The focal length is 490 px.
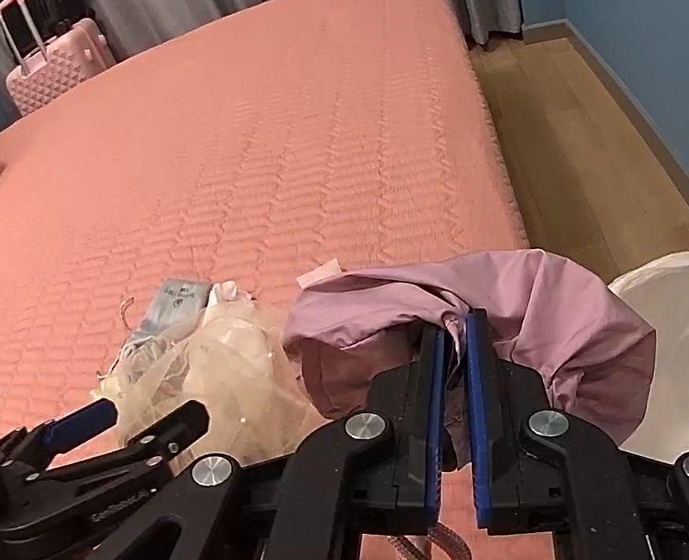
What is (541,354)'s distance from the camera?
107mm

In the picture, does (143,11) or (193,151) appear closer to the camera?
(193,151)

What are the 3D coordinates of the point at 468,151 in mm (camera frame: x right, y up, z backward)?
(131, 136, -496)

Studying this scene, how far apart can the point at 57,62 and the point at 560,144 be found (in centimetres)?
178.7

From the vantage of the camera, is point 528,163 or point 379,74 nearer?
point 379,74

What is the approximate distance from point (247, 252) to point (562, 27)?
5.159 feet

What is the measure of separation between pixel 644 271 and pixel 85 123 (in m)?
1.21

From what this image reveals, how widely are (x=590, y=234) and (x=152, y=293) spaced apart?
2.889 feet

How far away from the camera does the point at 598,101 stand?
48.13 inches

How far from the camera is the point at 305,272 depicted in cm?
45.5

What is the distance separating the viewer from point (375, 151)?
0.54 m

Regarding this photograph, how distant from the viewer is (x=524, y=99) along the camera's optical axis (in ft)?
4.43

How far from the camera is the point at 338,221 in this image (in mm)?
488

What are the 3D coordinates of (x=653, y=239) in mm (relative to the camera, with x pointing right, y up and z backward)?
(652, 73, -894)

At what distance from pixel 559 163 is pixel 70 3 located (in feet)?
6.09

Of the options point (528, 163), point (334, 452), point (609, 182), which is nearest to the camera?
point (334, 452)

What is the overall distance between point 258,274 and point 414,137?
0.766ft

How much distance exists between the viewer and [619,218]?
3.158ft

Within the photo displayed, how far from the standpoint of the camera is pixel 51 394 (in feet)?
1.61

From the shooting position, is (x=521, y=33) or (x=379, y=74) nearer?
(x=379, y=74)

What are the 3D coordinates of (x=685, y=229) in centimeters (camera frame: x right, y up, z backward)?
(72.5, 9.1, -86.6)

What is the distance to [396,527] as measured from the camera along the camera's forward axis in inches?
2.75

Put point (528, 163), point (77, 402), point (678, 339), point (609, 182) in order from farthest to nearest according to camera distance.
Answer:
point (528, 163) > point (609, 182) > point (77, 402) > point (678, 339)
